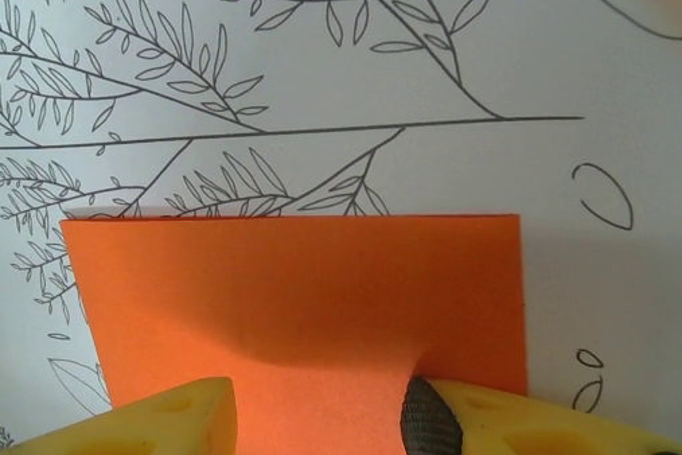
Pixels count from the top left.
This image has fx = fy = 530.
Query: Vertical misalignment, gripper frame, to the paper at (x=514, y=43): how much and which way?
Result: Up by 6.1cm.
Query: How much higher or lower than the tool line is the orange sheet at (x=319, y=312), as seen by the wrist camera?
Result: Up by 1.3cm.
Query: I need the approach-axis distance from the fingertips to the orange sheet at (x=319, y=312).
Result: Around 0.7cm.
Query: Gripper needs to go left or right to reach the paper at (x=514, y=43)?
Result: Right.
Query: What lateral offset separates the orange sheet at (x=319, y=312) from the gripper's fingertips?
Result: Left by 0.2cm.
